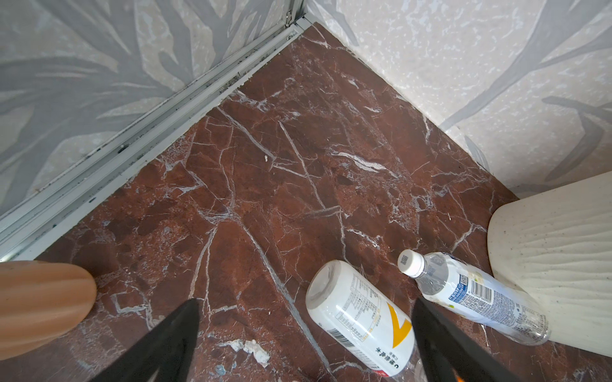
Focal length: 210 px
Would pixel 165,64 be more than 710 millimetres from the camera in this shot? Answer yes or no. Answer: no
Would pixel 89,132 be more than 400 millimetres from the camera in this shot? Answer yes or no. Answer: no
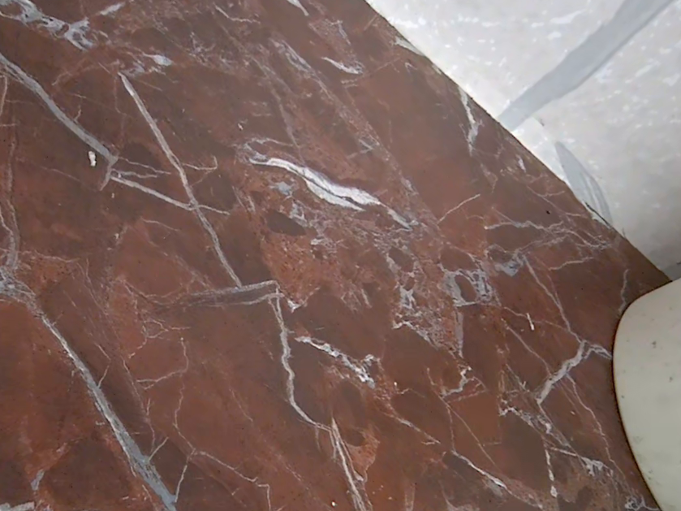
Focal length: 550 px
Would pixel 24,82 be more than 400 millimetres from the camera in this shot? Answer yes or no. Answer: no
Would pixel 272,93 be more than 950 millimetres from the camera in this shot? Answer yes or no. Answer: no
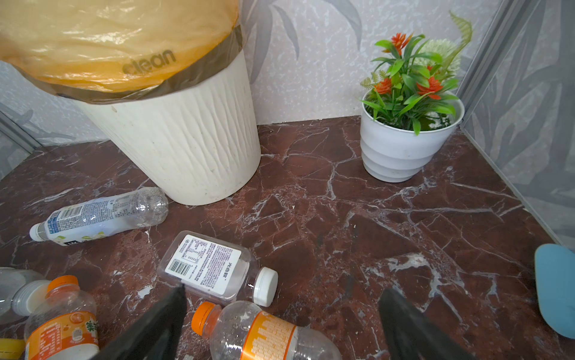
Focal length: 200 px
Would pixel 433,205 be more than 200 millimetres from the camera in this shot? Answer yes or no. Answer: yes
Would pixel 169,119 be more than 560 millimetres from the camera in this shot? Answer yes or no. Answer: no
